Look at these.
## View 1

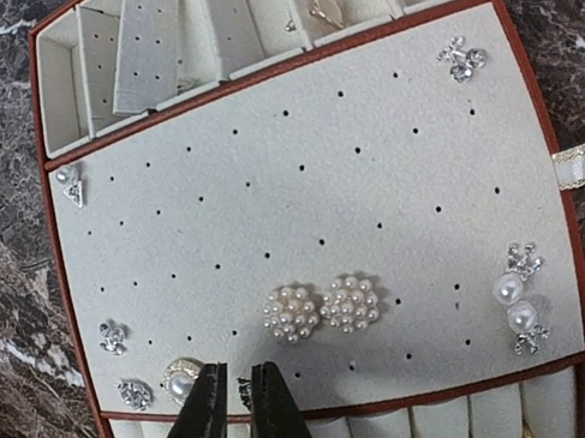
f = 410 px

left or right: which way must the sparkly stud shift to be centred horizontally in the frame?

Left

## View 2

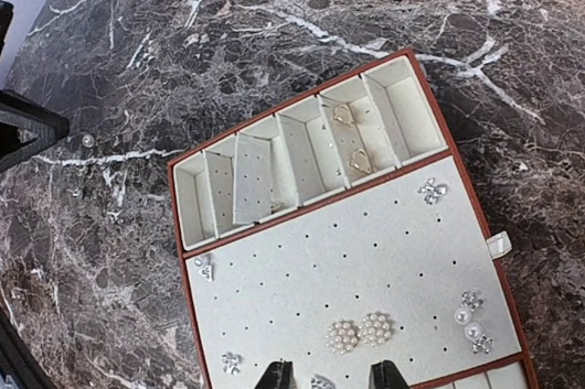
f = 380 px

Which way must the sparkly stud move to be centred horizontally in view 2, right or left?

Left

